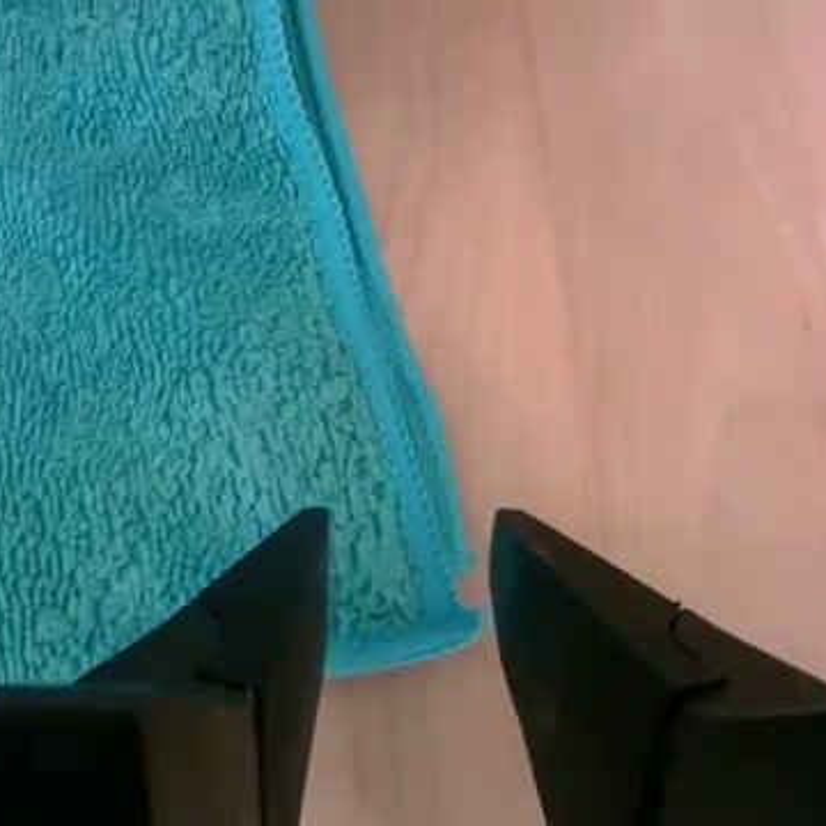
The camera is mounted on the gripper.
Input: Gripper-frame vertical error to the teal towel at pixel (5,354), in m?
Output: Up by 0.020 meters.
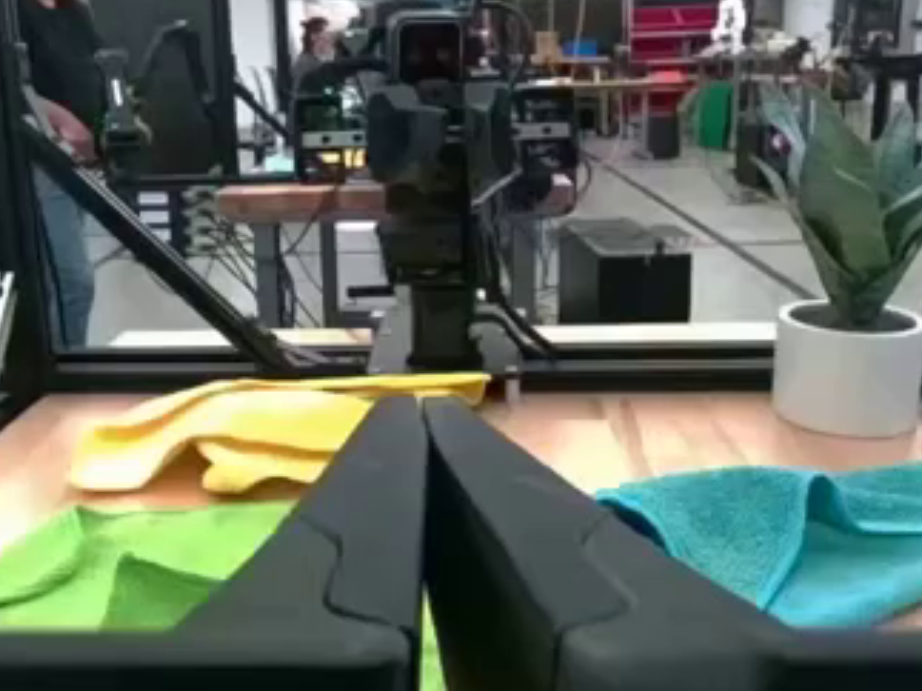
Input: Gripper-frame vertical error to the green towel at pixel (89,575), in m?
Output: Down by 0.266 meters.
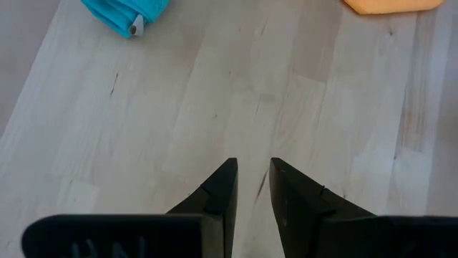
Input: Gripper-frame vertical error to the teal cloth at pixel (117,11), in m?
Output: Up by 0.086 meters.
